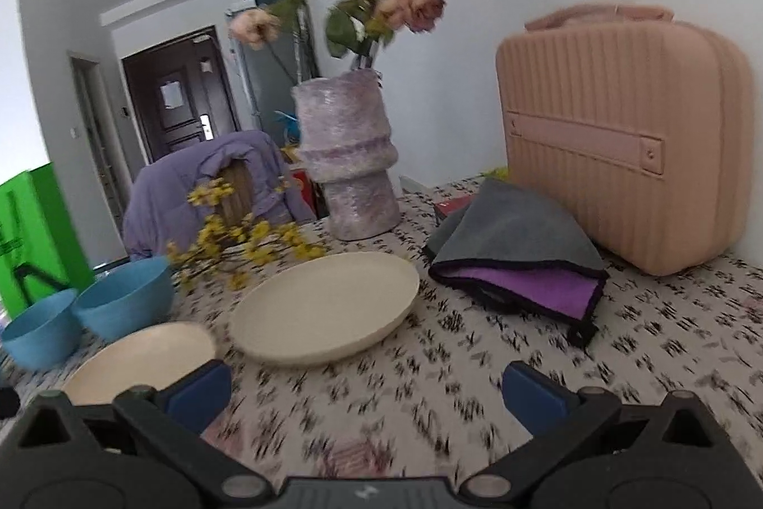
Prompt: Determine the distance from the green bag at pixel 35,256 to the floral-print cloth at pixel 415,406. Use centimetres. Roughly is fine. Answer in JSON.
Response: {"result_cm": 62}

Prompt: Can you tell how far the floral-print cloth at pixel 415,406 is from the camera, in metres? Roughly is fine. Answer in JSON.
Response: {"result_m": 0.28}

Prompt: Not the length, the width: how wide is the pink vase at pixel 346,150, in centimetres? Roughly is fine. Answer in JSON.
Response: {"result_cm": 13}

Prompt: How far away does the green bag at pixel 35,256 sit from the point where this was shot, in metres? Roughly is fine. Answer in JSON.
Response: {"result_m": 0.51}

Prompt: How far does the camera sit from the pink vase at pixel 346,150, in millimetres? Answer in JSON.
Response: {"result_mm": 546}

